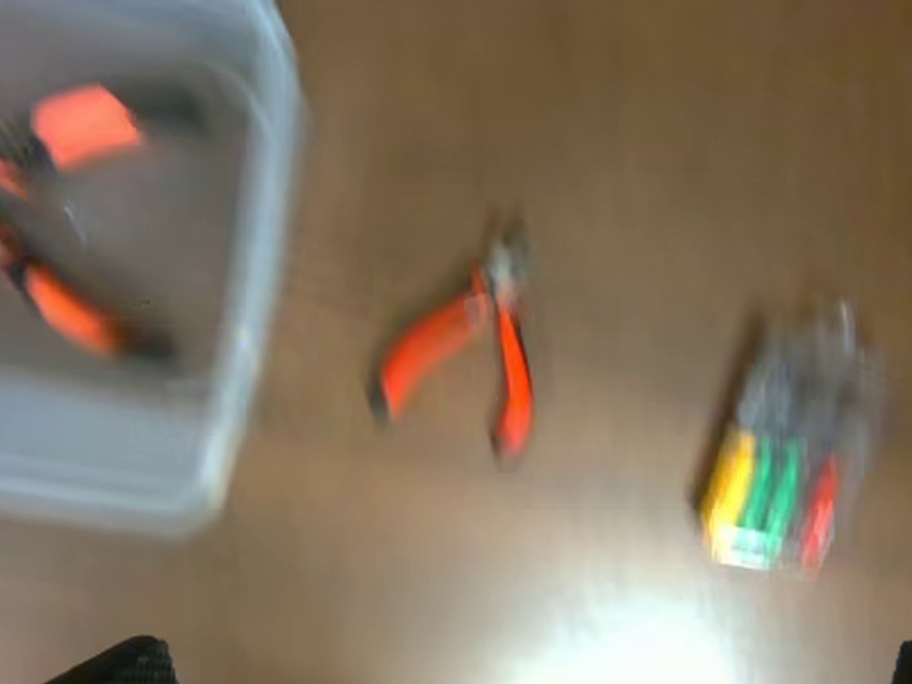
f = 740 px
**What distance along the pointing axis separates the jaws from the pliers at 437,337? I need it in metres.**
About 0.270 m.

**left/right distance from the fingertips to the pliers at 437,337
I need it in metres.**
Left 0.047 m.

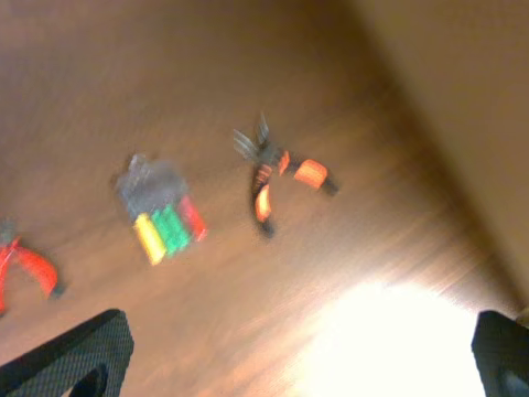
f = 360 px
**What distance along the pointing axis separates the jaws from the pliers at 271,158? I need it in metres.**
About 0.407 m.

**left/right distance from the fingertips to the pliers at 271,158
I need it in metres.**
Left 0.044 m.

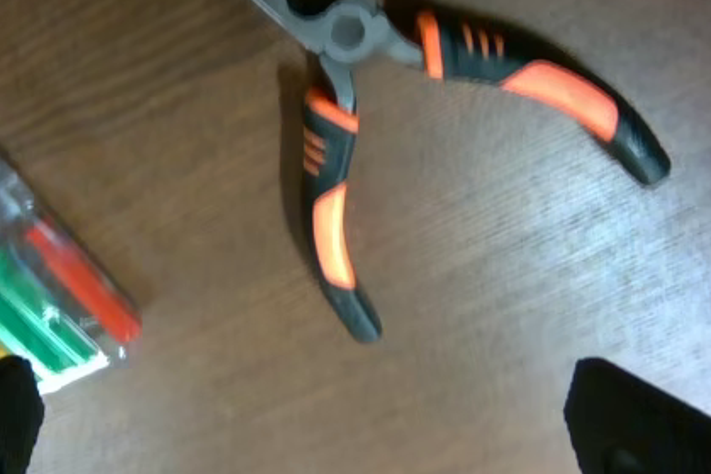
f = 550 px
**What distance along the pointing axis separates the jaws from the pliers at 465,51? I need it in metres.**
About 0.081 m.

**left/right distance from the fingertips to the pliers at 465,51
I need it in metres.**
Right 0.045 m.

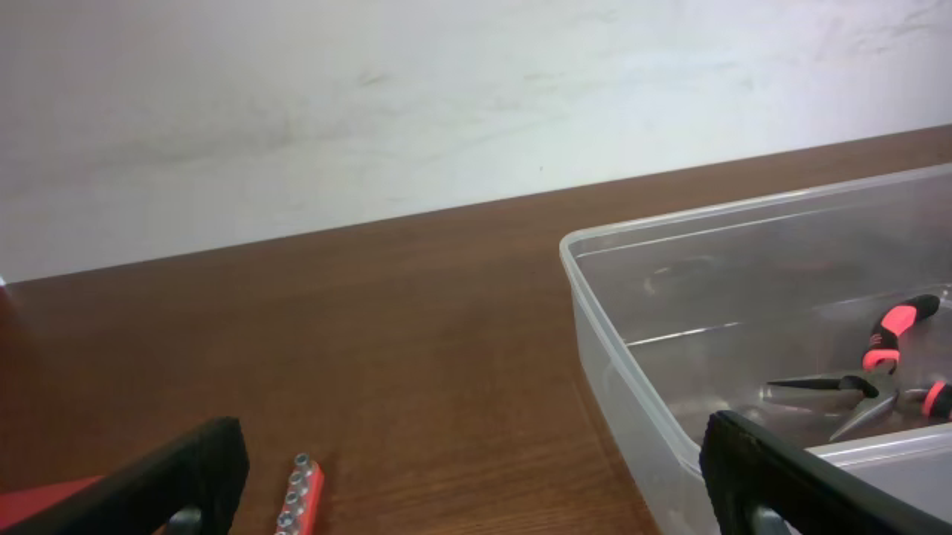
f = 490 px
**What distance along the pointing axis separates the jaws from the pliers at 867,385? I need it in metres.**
About 0.153 m.

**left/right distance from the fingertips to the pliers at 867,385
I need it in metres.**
Right 0.231 m.

